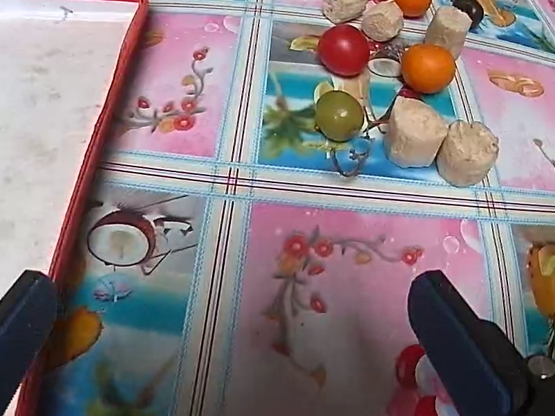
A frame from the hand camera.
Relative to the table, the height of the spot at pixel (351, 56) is 1.9 centimeters.
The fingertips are 5.2 centimeters off the table.
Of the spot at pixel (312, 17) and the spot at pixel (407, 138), the spot at pixel (312, 17) is lower.
